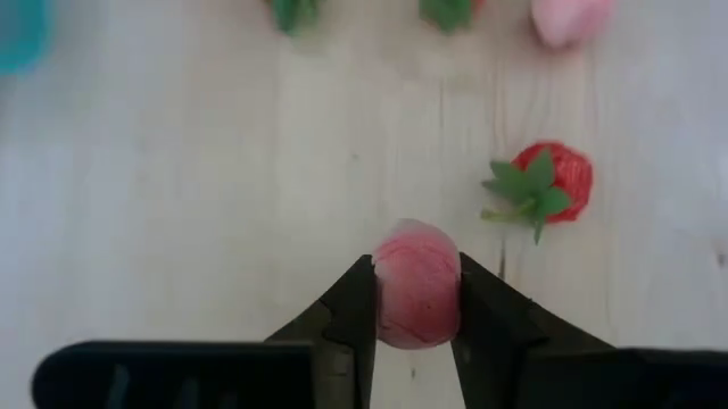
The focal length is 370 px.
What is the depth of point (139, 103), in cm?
16.8
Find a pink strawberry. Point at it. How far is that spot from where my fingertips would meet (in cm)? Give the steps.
Where the fingertips would meet: pixel (401, 272), depth ≈ 11.0 cm
Pink strawberry: pixel (415, 282), depth ≈ 8.4 cm
Ahead = object depth - fingertip depth = 8.4 - 11.0 = -2.6 cm
Right of the fingertips ≈ 0.1 cm
Down from the fingertips ≈ -0.2 cm
Straight-line distance = √(ahead² + right² + down²) = √((-2.6)² + 0.1² + (-0.2)²) = 2.6 cm
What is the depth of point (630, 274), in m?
0.146
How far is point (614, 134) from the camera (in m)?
0.154
